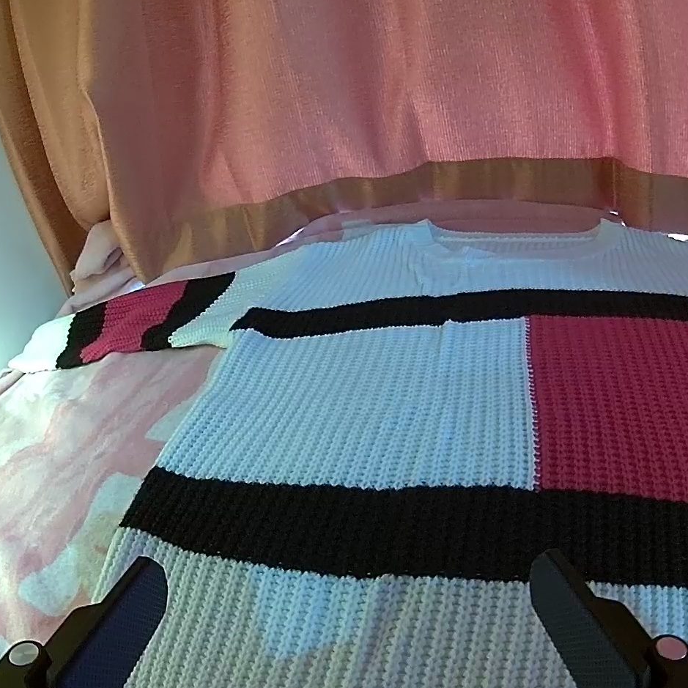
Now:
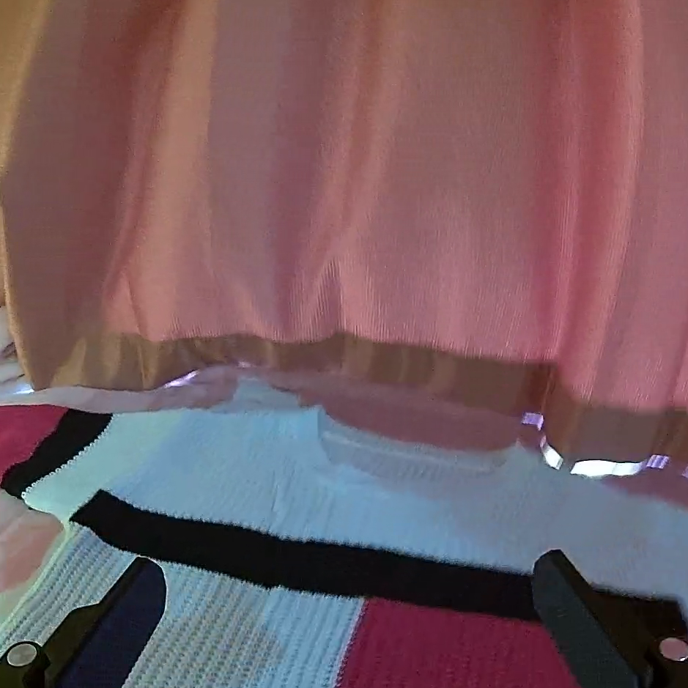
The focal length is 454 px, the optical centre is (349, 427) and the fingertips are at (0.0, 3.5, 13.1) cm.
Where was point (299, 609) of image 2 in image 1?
[474, 332]
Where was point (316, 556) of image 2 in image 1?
[470, 300]
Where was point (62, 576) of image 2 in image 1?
[235, 371]
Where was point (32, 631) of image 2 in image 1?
[213, 422]
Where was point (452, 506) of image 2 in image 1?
[569, 261]
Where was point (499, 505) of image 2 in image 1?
[607, 257]
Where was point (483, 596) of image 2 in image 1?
[622, 306]
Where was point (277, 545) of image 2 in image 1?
[433, 300]
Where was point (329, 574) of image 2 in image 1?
[488, 308]
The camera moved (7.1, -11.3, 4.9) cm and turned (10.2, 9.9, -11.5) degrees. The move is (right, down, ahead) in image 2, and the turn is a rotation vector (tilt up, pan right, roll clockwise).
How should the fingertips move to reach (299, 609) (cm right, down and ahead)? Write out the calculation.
Same point in image 1: (474, 332)
Lens distortion: too large to triangulate
Depth ≈ 26.7 cm
Right of the camera ≈ -3.1 cm
Down from the camera ≈ 11.4 cm
From the fingertips = (right, down, depth) - fingertips = (-3.1, 11.4, 26.7) - (0.0, 3.5, 13.1) = (-3.1, 7.9, 13.6) cm
Between the fingers? no
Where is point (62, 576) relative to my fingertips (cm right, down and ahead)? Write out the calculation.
Same point in image 1: (235, 371)
Lens distortion: too large to triangulate
Depth ≈ 26.6 cm
Right of the camera ≈ -20.7 cm
Down from the camera ≈ 10.7 cm
From the fingertips = (right, down, depth) - fingertips = (-20.7, 10.7, 26.6) - (0.0, 3.5, 13.1) = (-20.7, 7.2, 13.5) cm
Between the fingers? no
